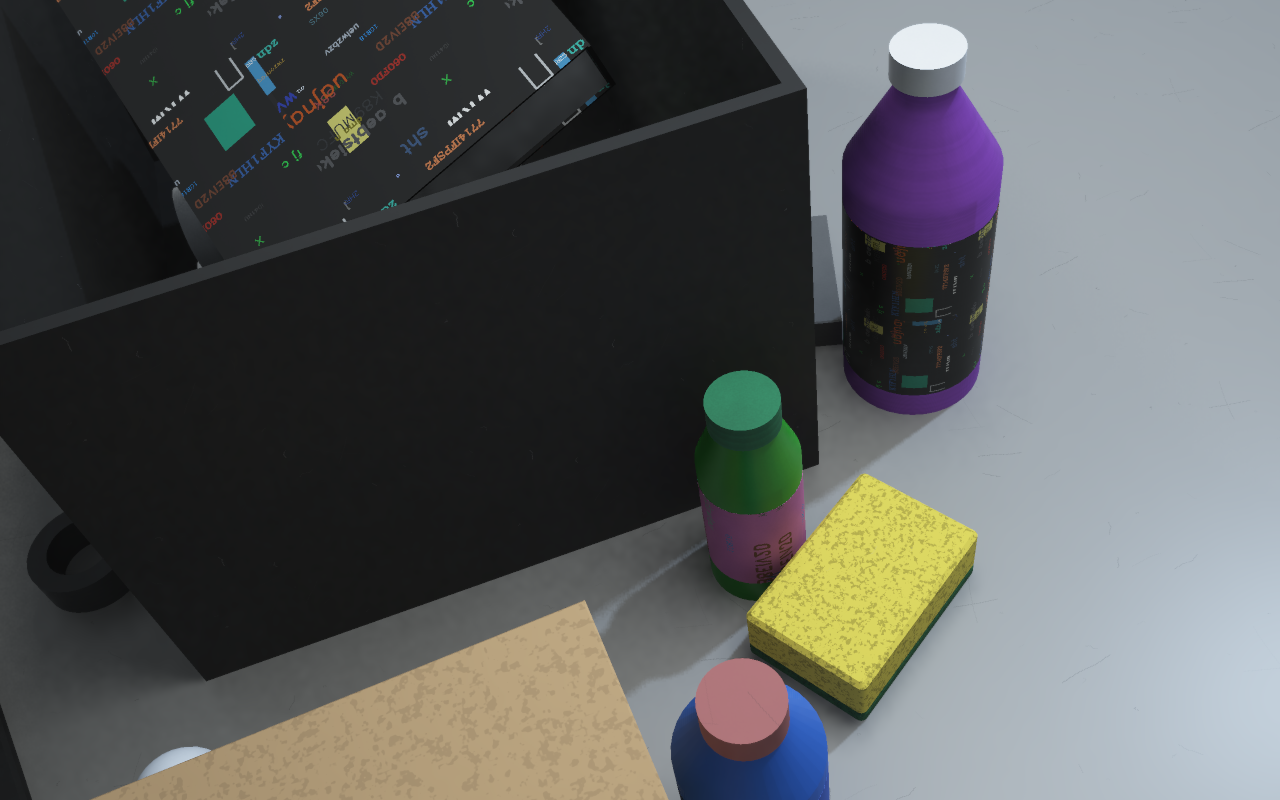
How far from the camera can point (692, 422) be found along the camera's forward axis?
554mm

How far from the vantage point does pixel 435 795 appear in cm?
42.3

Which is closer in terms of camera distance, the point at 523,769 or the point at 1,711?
the point at 523,769

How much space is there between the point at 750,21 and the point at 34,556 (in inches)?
16.49

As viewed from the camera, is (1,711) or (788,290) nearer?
(788,290)

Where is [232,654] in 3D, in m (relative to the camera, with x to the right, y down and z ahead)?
(-0.182, 0.114, 0.568)

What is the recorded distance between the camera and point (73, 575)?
1.968 ft

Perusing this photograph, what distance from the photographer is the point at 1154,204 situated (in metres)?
0.690

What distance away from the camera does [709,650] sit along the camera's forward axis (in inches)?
21.79

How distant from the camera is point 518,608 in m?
0.579

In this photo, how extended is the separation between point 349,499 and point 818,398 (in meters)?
0.241

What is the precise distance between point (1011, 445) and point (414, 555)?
282 millimetres

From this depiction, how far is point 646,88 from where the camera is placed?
67.7 centimetres

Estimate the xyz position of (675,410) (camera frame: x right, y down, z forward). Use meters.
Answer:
(0.015, 0.004, 0.544)

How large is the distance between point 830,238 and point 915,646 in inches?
10.10

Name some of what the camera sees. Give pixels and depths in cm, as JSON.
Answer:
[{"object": "sponge", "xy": [861, 594], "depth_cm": 52.6}]

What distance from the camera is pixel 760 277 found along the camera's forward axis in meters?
0.502

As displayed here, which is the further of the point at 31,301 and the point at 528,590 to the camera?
the point at 528,590
